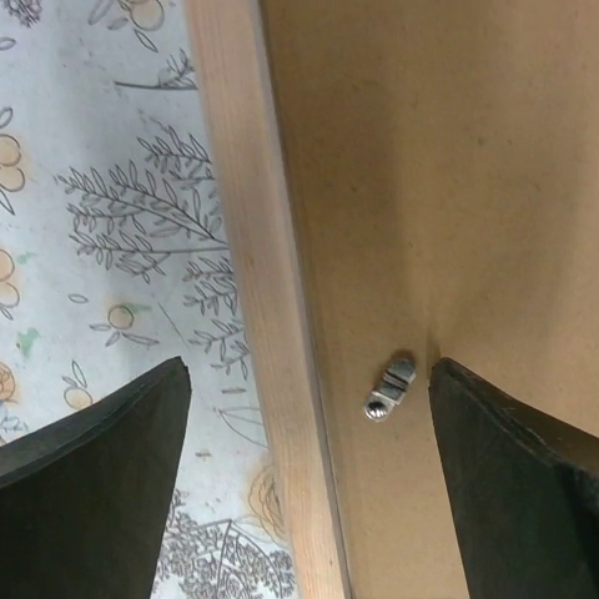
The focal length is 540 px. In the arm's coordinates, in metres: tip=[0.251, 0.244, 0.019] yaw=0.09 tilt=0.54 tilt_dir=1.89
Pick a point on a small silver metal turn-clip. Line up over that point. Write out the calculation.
Small silver metal turn-clip: at (392, 387)
Spot straight below the gripper: (308, 372)
Offset right in the image ≈ 0.023 m
Offset up in the image ≈ -0.011 m
Image right, in the arm's axes = (cos(yaw), sin(yaw)) = (cos(0.09), sin(0.09)) = (0.996, 0.090)
Image up, in the arm's axes = (-sin(yaw), cos(yaw)) = (-0.090, 0.996)
Move = offset right × image right + offset up × image up = 0.023 × (0.996, 0.090) + (-0.011) × (-0.090, 0.996) = (0.024, -0.009) m
New position = tip + move = (0.251, 0.244) + (0.024, -0.009) = (0.275, 0.235) m
Distance to move = √(0.024² + (-0.009)²) = 0.026 m
Already lined up (within 0.02 m)? 0.026 ≥ 0.02, so no
